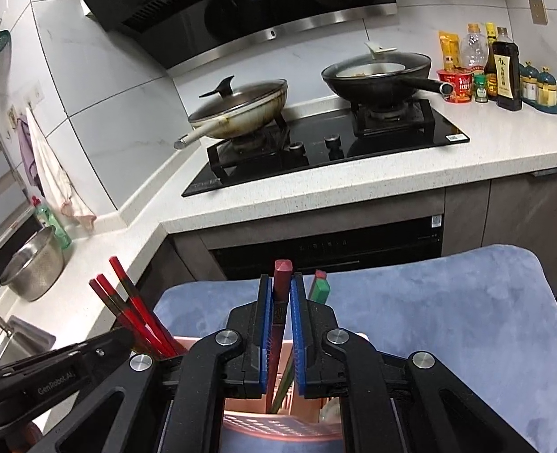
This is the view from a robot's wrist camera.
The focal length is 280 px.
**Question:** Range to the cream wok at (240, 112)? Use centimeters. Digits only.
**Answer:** 67.4

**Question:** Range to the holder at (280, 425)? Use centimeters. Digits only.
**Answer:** 18.5

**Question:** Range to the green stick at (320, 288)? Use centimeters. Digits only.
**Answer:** 15.8

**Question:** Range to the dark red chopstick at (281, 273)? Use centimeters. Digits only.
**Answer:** 12.4

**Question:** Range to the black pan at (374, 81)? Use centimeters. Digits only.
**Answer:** 57.3

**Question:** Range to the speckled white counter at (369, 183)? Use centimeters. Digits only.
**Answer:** 51.9

